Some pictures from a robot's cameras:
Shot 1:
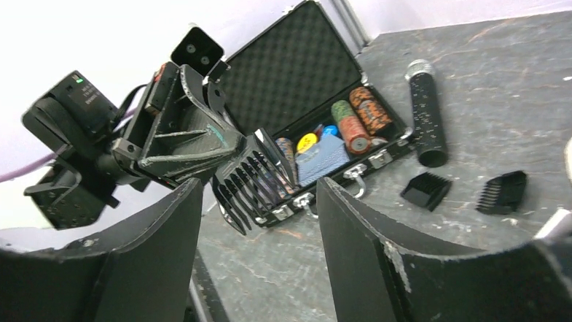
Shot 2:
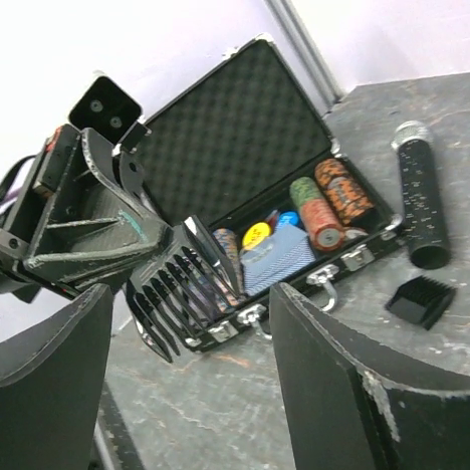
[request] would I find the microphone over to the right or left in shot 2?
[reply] Right.
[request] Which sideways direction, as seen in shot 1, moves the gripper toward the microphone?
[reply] Right.
